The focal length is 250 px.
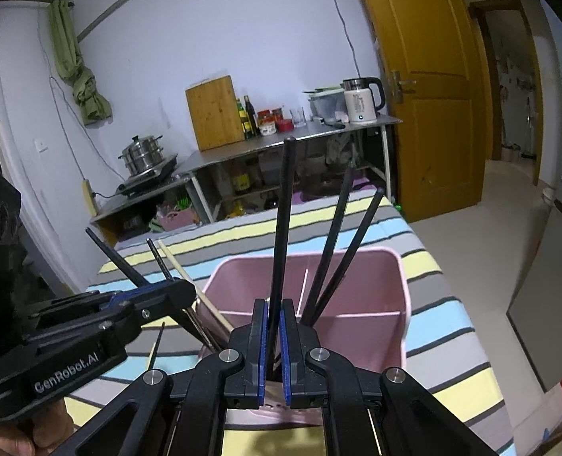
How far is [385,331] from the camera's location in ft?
0.49

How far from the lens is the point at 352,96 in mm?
1023

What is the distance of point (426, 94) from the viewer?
107.2cm

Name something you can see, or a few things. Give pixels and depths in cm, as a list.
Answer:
- black chopstick (284, 217): 9.3 cm

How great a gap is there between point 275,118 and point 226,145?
1.136 feet

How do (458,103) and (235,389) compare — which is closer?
(235,389)

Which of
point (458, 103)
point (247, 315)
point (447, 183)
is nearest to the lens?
point (247, 315)

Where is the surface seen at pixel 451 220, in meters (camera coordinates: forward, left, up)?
(1.427, -1.204, 0.072)

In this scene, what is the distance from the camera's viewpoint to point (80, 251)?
3.486 feet

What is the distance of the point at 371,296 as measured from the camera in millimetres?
189

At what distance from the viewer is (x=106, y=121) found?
1309mm

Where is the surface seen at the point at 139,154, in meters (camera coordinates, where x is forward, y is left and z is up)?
(1.189, 0.798, 0.436)

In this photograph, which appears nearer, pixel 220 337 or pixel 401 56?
pixel 220 337

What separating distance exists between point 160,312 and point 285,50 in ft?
5.31

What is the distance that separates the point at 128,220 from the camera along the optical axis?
1.37 m

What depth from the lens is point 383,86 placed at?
1120 mm

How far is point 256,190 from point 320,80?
84.0 centimetres

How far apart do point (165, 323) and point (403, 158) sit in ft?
4.63
